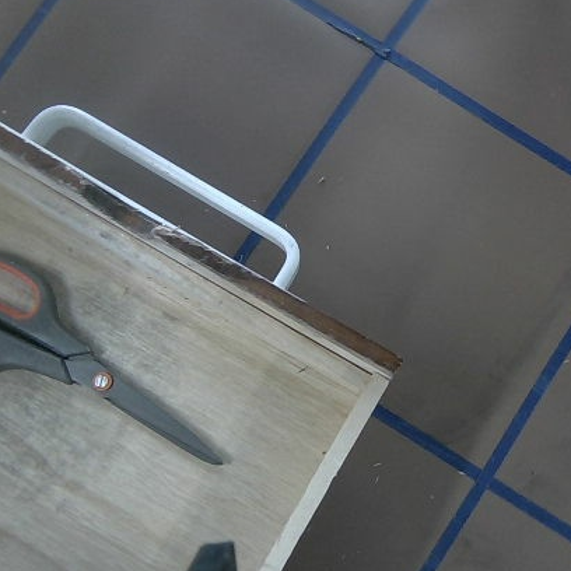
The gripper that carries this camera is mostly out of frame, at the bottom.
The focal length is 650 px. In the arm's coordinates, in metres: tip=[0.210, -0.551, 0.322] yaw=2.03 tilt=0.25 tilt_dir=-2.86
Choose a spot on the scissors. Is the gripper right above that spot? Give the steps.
Scissors: pixel (17, 332)
Where the gripper would land: (384, 461)
Offset right in the picture ≈ -0.208 m
Offset up in the picture ≈ 0.085 m
Picture right, in the arm's axes = (cos(yaw), sin(yaw)) = (cos(2.03), sin(2.03)) = (-0.443, 0.896)
Picture up, in the arm's axes = (-sin(yaw), cos(yaw)) = (-0.896, -0.443)
Move = offset right * picture right + offset up * picture up = -0.208 * (-0.443, 0.896) + 0.085 * (-0.896, -0.443) = (0.016, -0.224) m
Goal = tip + move = (0.210, -0.551) + (0.016, -0.224) = (0.226, -0.775) m
Length of the move = sqrt(0.016^2 + (-0.224)^2) = 0.225 m
Lined up (within 0.02 m)? 0.225 >= 0.02, so no
